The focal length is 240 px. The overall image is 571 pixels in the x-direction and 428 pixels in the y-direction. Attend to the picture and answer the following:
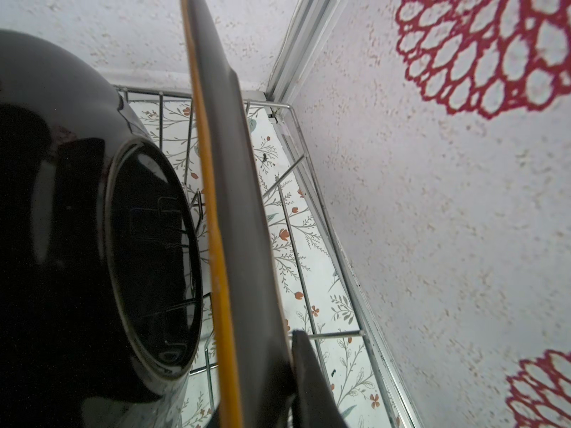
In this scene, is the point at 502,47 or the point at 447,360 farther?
the point at 447,360

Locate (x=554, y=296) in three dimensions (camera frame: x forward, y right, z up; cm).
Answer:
(21.8, 23.4, -6.7)

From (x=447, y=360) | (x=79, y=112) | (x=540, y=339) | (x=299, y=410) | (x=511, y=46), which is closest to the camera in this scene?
(x=299, y=410)

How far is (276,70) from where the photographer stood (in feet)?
1.38

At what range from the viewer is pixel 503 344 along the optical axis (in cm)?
25.7

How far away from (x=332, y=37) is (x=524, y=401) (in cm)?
46.4

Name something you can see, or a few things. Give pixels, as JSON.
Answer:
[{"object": "glossy black plate", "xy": [47, 222]}, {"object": "dark plate", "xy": [233, 222]}]

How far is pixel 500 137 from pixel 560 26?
0.08 meters

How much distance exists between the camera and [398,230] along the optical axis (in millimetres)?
328

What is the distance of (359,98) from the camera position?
0.34 meters

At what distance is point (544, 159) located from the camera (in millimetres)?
205

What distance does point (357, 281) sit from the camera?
408 millimetres

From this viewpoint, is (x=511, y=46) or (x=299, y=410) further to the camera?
(x=511, y=46)

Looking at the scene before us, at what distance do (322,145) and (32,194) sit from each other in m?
0.39

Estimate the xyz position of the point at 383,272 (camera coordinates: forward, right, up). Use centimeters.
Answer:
(36.2, 14.5, -8.0)

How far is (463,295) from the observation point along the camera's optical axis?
0.916ft

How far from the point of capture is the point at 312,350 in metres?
0.08
